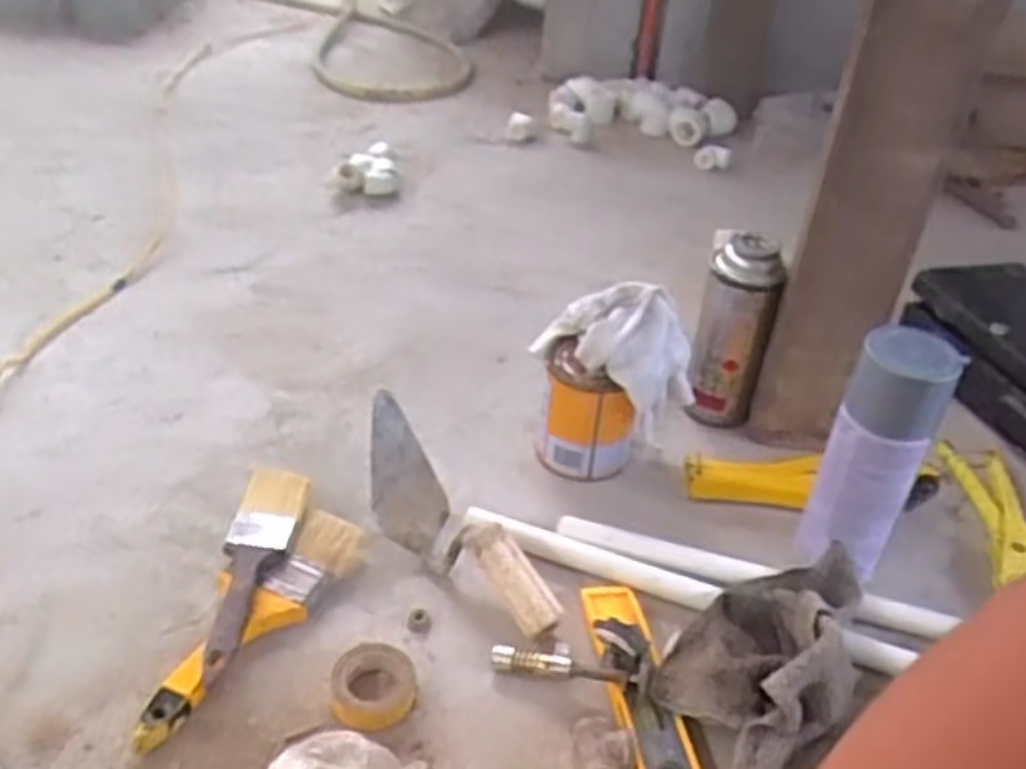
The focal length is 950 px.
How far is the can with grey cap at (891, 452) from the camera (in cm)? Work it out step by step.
Opposite edges: (913, 327), (815, 559)
True span ≈ 18.2 cm
Span in pixels = √((913 − 815)² + (559 − 327)²) = 252 px
Depth = focal length × true span / span in pixels = 950 × 18.2 / 252 = 68.6 cm
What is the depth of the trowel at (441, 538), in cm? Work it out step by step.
Opposite edges: (371, 429), (551, 641)
True span ≈ 21.1 cm
Span in pixels = √((551 − 371)² + (641 − 429)²) = 278 px
Depth = focal length × true span / span in pixels = 950 × 21.1 / 278 = 72.1 cm
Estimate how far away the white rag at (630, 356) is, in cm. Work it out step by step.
Opposite edges: (569, 303), (695, 402)
True span ≈ 13.3 cm
Span in pixels = √((695 − 569)² + (402 − 303)²) = 160 px
Depth = focal length × true span / span in pixels = 950 × 13.3 / 160 = 79.0 cm
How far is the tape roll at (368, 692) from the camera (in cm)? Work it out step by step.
Opposite edges: (373, 642), (373, 731)
True span ≈ 5.9 cm
Span in pixels = 731 − 642 = 89 px
Depth = focal length × true span / span in pixels = 950 × 5.9 / 89 = 63.0 cm
